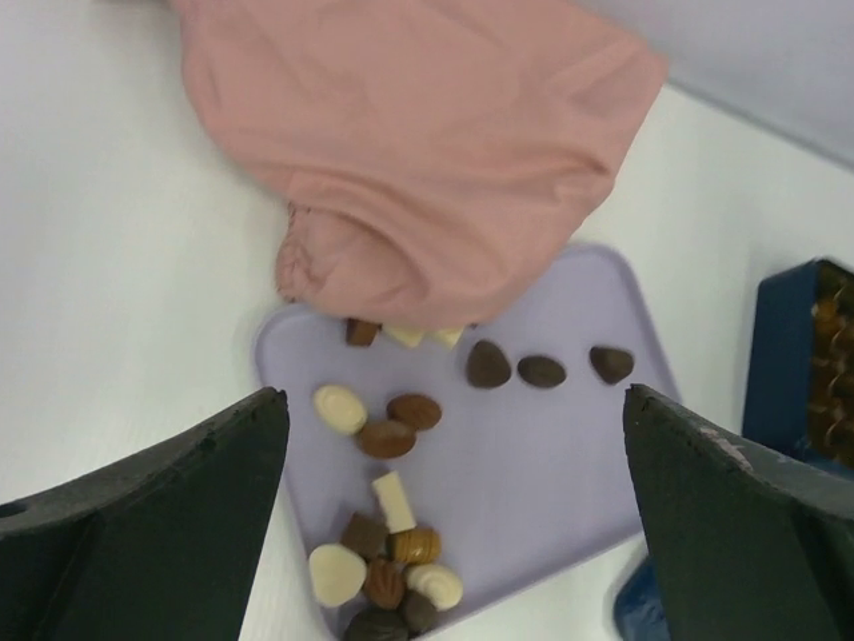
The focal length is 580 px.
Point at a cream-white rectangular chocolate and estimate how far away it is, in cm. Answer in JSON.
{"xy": [387, 486], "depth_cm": 35.5}
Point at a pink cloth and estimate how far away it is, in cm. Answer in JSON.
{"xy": [434, 116], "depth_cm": 41.1}
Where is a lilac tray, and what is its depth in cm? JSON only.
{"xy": [517, 470], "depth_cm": 40.4}
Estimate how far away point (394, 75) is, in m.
0.396
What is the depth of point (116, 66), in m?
0.384
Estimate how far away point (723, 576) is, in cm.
9.3
